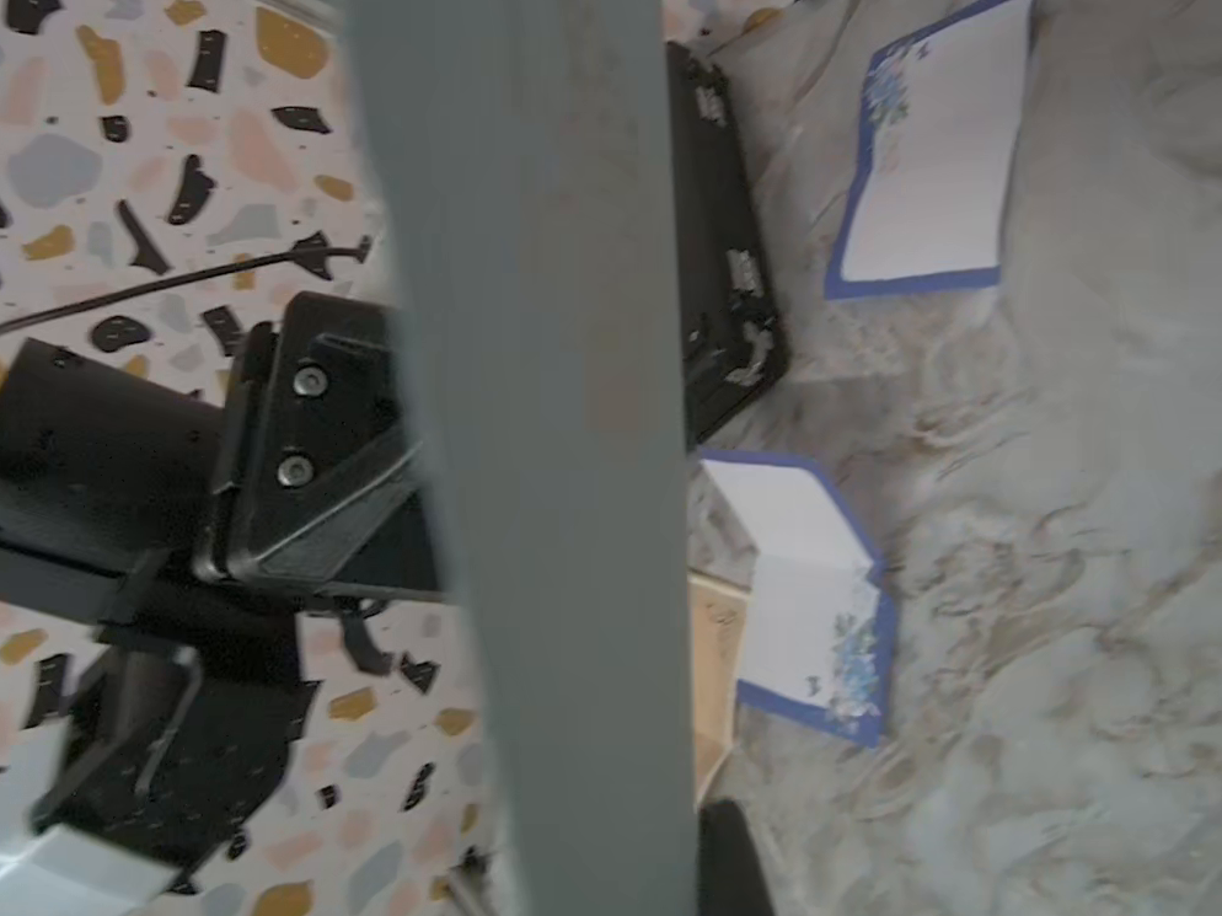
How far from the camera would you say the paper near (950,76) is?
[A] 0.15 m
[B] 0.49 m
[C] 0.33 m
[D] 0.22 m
B
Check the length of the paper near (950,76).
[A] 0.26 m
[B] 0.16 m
B
